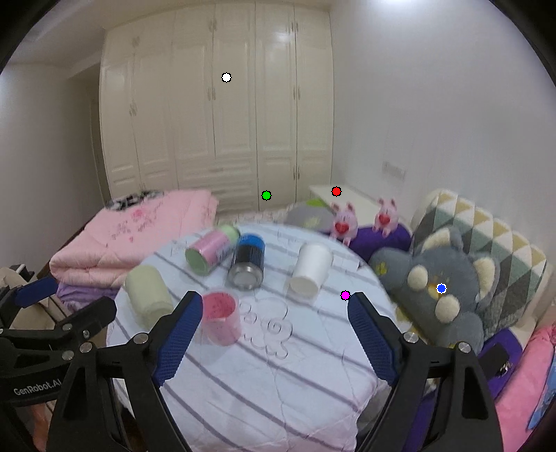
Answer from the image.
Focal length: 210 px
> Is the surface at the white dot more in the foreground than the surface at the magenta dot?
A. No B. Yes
A
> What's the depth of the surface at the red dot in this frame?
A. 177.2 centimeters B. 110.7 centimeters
A
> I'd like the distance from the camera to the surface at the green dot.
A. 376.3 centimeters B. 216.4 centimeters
B
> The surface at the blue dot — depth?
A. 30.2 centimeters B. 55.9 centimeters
B
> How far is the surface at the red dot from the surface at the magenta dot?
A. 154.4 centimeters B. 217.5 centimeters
A
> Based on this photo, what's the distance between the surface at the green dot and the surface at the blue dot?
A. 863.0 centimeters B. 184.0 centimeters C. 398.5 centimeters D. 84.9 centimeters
B
